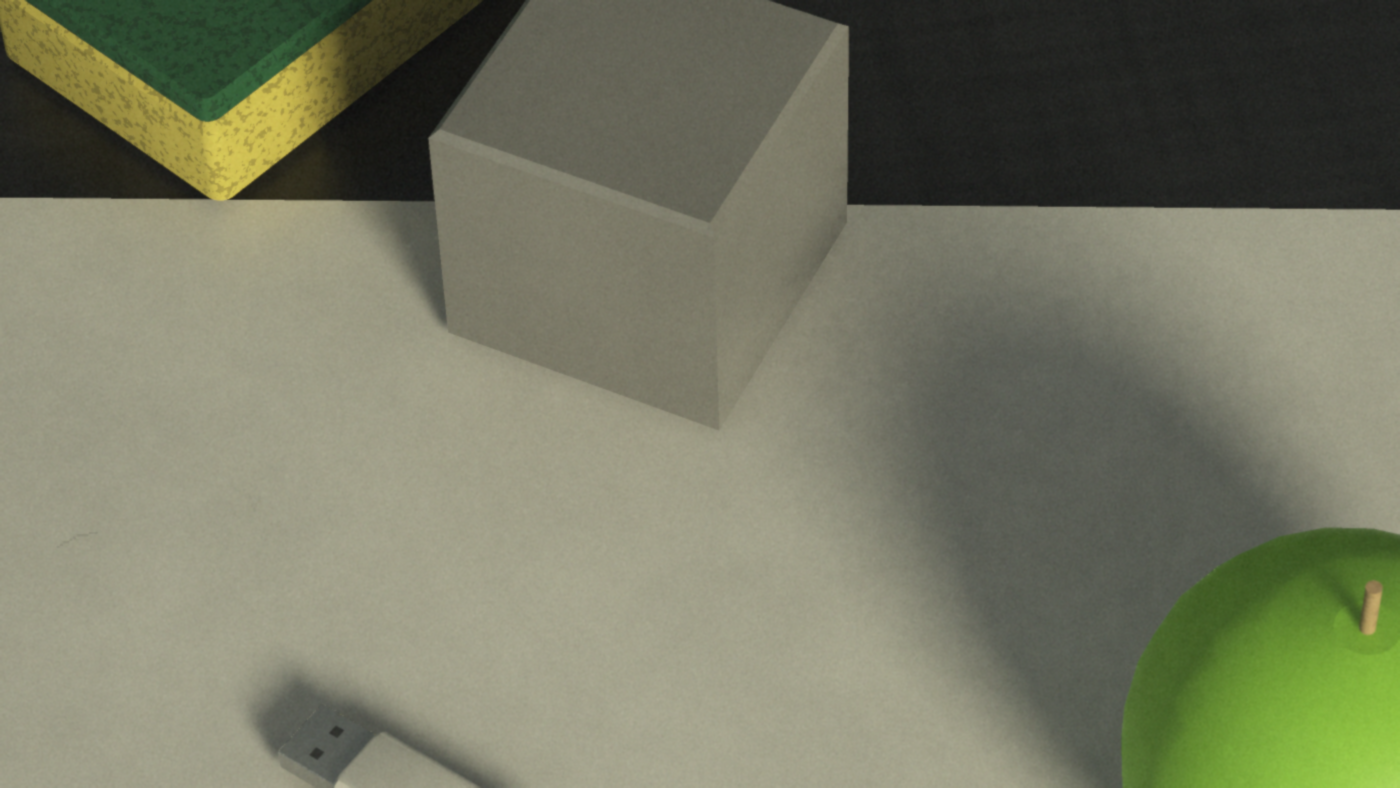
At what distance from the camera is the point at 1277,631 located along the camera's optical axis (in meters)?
0.651

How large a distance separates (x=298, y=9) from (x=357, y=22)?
1.3 centimetres

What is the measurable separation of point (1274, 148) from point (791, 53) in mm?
108

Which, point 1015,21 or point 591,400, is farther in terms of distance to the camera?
point 1015,21

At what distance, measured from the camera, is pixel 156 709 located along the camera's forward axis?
2.372ft

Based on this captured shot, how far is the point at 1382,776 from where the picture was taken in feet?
2.098

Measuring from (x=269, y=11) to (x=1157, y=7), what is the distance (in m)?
0.169

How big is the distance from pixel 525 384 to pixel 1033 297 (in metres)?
0.093

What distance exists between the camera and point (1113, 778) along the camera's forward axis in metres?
0.710

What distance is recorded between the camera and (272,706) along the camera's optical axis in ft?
2.372

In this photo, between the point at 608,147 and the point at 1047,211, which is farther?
the point at 1047,211

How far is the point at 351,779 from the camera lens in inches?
27.71

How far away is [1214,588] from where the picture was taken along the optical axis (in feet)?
2.185

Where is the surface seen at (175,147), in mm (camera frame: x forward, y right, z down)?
(791, -96, -45)

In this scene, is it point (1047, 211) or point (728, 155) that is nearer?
point (728, 155)

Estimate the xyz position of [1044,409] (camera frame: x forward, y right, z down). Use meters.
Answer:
(0.761, 0.061, 0.003)

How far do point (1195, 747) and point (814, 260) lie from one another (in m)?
0.157

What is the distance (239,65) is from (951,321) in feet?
0.447

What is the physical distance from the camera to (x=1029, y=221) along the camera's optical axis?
78.9cm

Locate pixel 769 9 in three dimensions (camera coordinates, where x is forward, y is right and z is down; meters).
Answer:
(0.749, 0.012, -0.067)

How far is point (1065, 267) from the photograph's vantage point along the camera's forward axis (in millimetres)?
782
